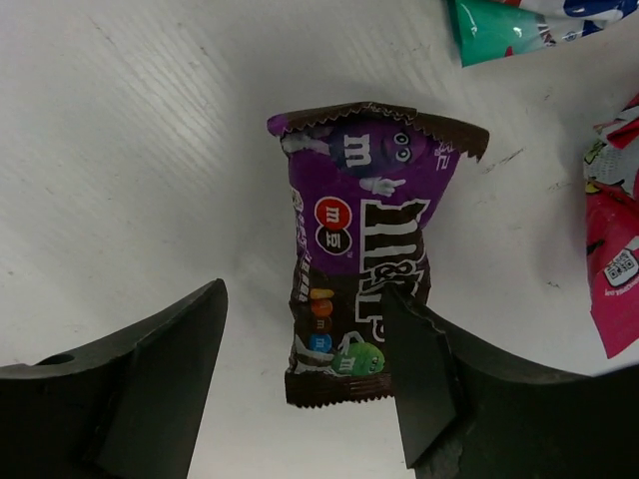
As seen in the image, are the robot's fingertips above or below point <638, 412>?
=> above
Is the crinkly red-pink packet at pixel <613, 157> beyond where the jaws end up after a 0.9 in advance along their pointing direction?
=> no
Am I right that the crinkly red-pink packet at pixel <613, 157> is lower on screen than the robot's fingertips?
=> no
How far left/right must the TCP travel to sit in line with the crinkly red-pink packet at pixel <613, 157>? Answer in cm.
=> right: 9.3 cm
